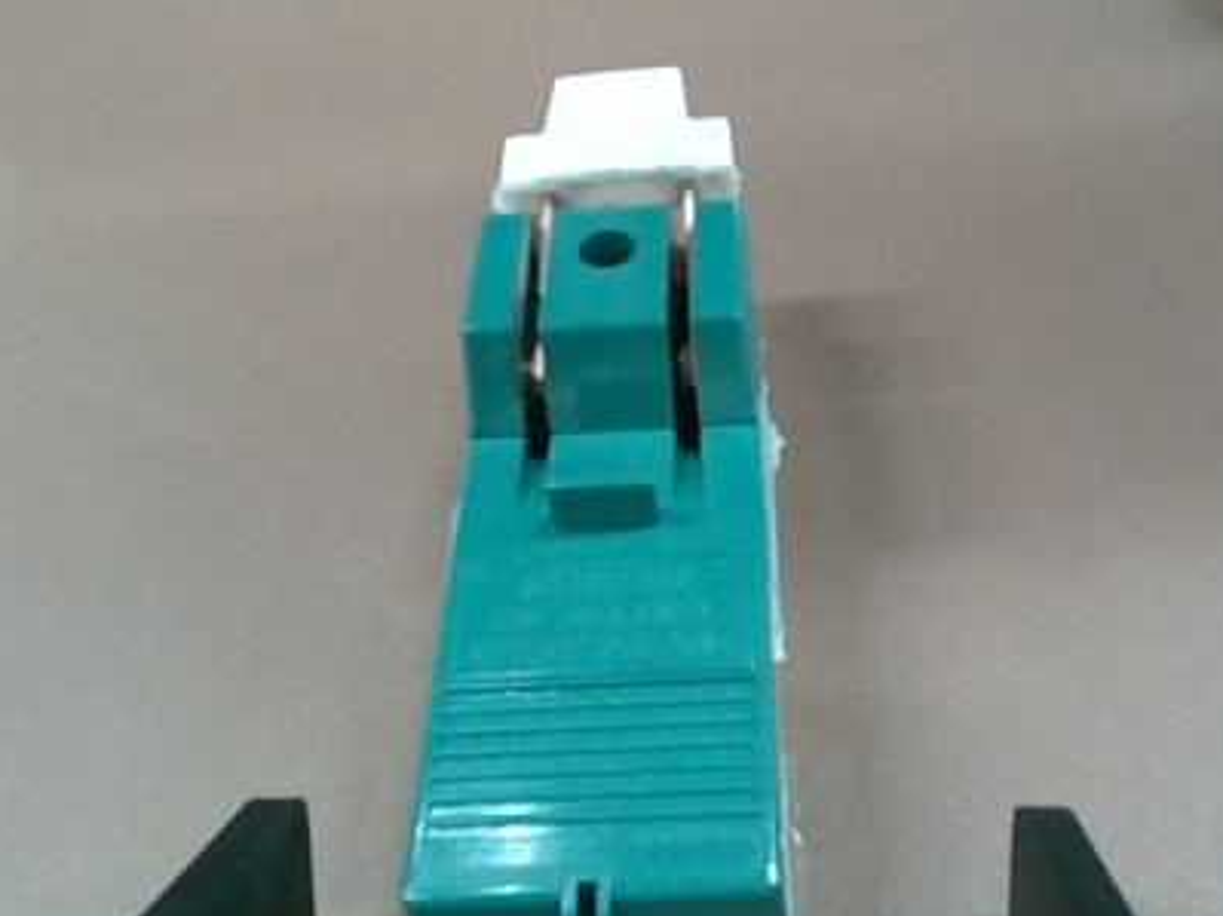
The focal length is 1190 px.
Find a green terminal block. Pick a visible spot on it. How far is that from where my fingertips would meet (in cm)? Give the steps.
Where the fingertips would meet: pixel (661, 872), depth ~ 16.4 cm
Green terminal block: pixel (599, 807), depth ~ 13.8 cm
Ahead = object depth - fingertip depth = 13.8 - 16.4 = -2.6 cm
Right of the fingertips ~ -0.6 cm
Down from the fingertips ~ -1.8 cm
Total distance = sqrt(ahead**2 + right**2 + down**2) = sqrt((-2.6)**2 + (-0.6)**2 + (-1.8)**2) = 3.2 cm
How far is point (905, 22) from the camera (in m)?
0.306
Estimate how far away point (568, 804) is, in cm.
13.9
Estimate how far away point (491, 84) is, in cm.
29.8
